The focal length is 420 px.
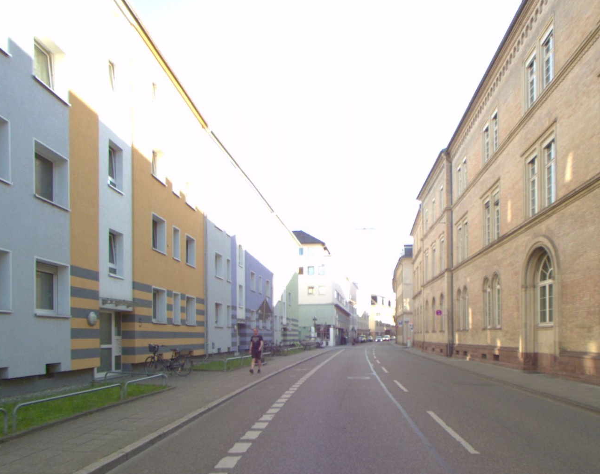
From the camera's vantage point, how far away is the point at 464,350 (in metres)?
24.2

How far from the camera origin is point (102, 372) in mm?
13268

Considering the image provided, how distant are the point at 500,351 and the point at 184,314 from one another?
570 inches

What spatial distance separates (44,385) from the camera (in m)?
10.4

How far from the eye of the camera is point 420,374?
16456 mm

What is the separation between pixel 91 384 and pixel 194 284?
9338 mm

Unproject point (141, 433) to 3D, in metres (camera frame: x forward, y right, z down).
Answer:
(6.81, -2.66, 3.26)

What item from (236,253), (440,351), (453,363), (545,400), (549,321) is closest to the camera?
(545,400)

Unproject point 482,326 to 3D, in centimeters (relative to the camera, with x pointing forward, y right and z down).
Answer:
(2161, 974, 469)

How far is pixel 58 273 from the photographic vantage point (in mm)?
11564

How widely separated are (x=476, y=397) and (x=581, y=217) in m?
6.67

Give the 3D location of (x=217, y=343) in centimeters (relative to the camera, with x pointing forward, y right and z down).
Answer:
(2296, -450, 577)

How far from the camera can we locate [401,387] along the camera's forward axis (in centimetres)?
1215

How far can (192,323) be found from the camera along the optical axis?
2039 cm

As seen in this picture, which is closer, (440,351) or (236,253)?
(236,253)

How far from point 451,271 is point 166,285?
62.1 feet

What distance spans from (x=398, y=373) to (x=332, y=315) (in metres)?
45.9

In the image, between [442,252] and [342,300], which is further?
[342,300]

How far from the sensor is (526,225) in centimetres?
1657

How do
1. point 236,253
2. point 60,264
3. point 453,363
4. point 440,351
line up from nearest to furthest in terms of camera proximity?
point 60,264 < point 453,363 < point 236,253 < point 440,351

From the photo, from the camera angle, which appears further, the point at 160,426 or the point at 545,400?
the point at 545,400

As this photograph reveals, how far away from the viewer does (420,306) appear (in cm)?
4319

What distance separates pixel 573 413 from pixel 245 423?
7198 millimetres
